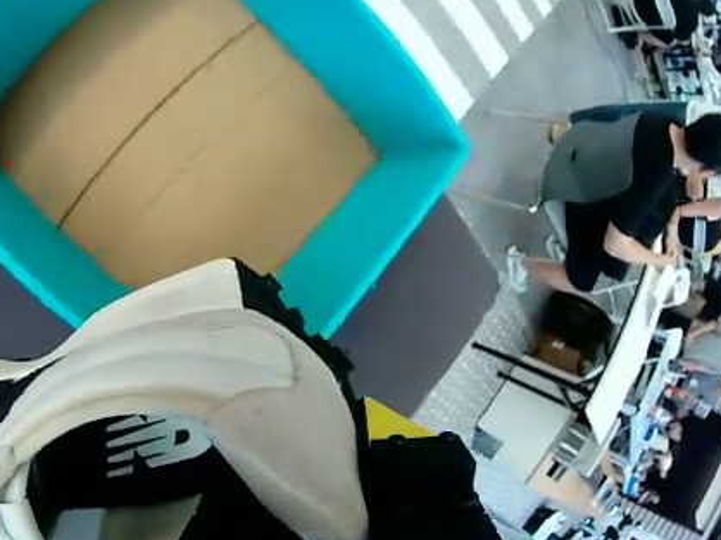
(1) Straight-line distance, the point at <202, 330> to the point at <537, 123>?
A. 430.5 cm B. 215.9 cm C. 108.3 cm D. 54.3 cm
Solution: B. 215.9 cm
(2) I need to know: is the point at <537, 123> over 88 cm from the camera?
A. Yes B. No
Solution: A. Yes
(3) what is distance of the point at <525, 451> to the camera
A. 60.5 cm B. 273.1 cm C. 99.9 cm D. 165.2 cm
Solution: D. 165.2 cm
(4) the depth at the point at <261, 345>?
A. 8.9 cm B. 3.0 cm C. 5.2 cm
Solution: A. 8.9 cm
